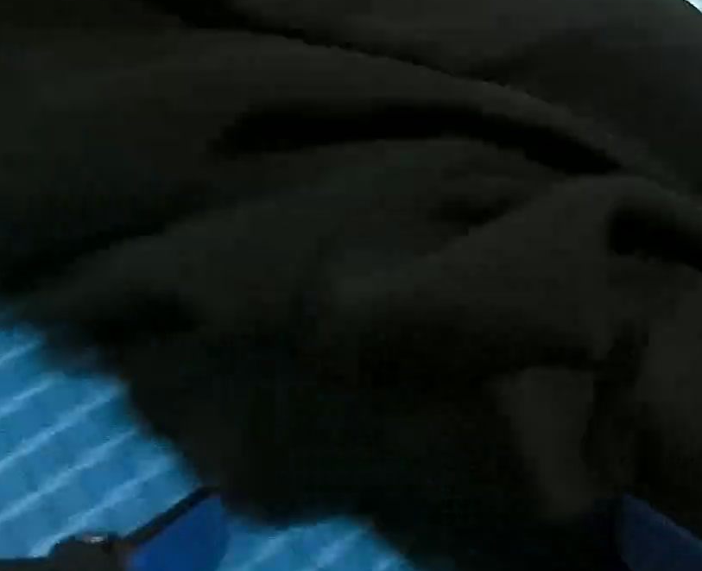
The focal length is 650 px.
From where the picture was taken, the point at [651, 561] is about 10.5 cm away.
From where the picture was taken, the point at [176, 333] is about 14.5 cm away.
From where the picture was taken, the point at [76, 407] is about 13.4 cm away.
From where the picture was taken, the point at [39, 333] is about 13.9 cm away.
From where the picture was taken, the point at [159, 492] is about 13.1 cm away.
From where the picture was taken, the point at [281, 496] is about 13.8 cm away.
